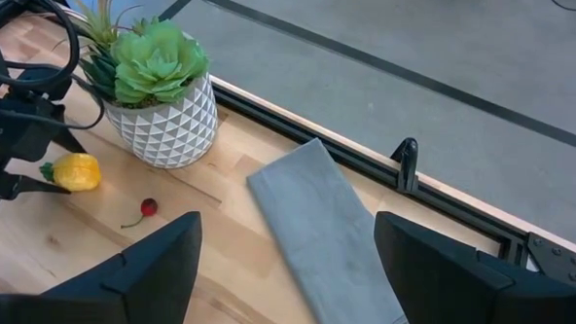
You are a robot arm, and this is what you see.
Across the image, toward the red fruit located at (148, 204), which way does the grey cloth located at (317, 215) need to go? Left or right?
[A] left
[B] right
Answer: [A] left
If we drive the gripper forward 50 centimeters, do the fingertips stop short of the point where they'd be even with the grey cloth located at (317, 215)?
[A] No
[B] Yes
Answer: [A] No
Hey, if I nudge the gripper 60 centimeters forward, are the fingertips going to end up short of the red fruit located at (148, 204)?
[A] Yes
[B] No
Answer: [B] No
